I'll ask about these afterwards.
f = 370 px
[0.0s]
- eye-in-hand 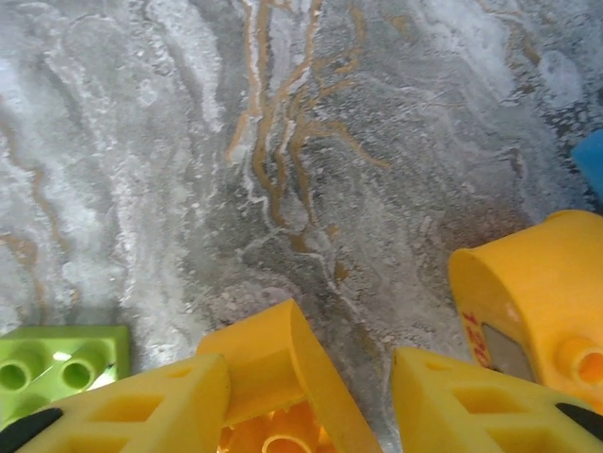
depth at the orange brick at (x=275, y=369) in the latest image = 9 centimetres.
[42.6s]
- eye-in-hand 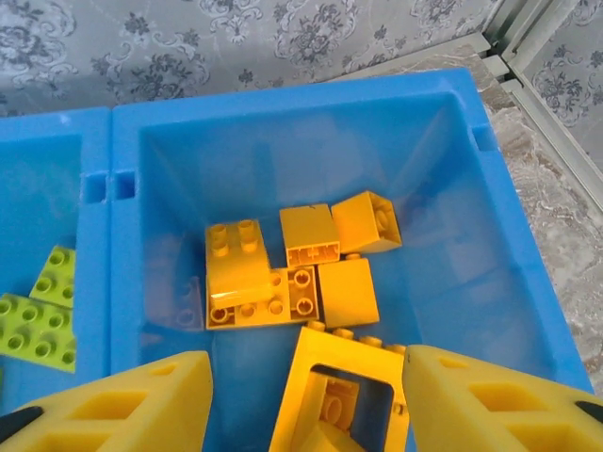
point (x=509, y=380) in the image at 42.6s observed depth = 7 centimetres.
